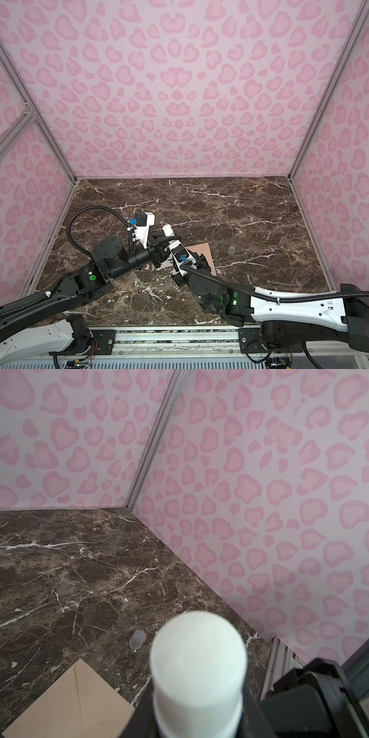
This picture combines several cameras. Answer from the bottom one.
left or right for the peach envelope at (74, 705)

left

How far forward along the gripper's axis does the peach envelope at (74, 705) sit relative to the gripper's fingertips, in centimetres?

about 11.4 cm

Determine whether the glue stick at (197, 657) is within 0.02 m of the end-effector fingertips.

nope

